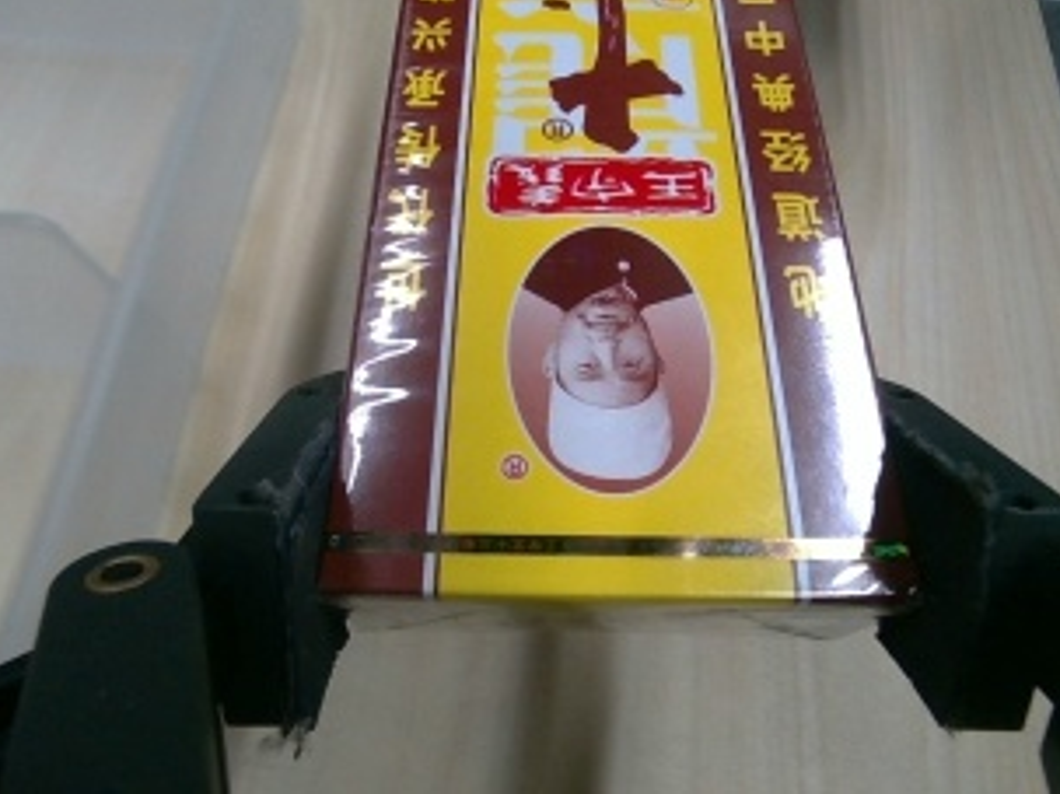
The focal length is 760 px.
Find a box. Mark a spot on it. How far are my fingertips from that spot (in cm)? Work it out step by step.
Where the fingertips would meet: at (593, 425), depth: about 11.4 cm
Box: at (613, 431), depth: about 8.3 cm
Forward = object depth - fingertip depth = 8.3 - 11.4 = -3.1 cm
Right of the fingertips: about 0.0 cm
Down from the fingertips: about -0.1 cm
Total distance = sqrt(forward^2 + right^2 + down^2) = sqrt((-3.1)^2 + 0.0^2 + (-0.1)^2) = 3.1 cm
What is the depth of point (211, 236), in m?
0.172
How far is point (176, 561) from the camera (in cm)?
6.7
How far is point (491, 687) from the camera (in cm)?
15.3
